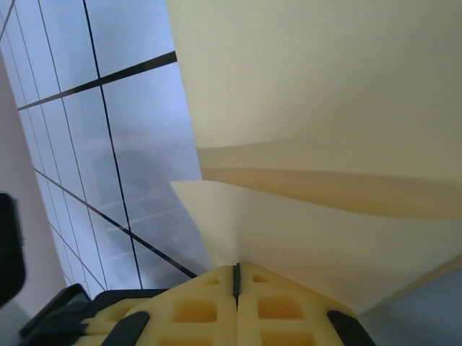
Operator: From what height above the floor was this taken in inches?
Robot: 2.5 inches.
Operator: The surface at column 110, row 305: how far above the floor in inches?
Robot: 1.5 inches.
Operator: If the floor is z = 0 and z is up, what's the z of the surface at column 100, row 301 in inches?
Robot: 1.6 inches.
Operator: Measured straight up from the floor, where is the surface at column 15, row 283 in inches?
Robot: 2.6 inches.
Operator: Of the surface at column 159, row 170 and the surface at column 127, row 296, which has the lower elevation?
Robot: The surface at column 159, row 170.
